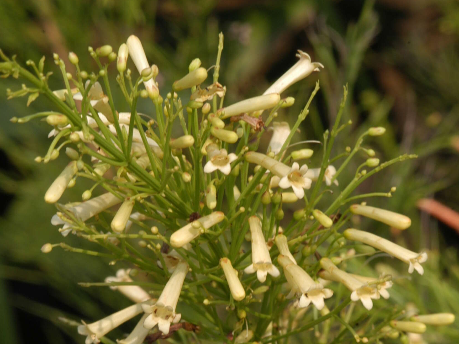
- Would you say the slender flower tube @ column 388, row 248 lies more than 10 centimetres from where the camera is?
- yes
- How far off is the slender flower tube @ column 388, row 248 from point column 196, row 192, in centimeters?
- about 5.9 centimetres
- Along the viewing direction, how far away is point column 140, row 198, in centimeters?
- about 26.9 centimetres
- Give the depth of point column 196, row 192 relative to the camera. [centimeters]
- about 28.0 centimetres
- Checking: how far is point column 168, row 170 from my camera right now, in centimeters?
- about 27.4 centimetres
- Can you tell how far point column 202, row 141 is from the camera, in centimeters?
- about 27.0 centimetres
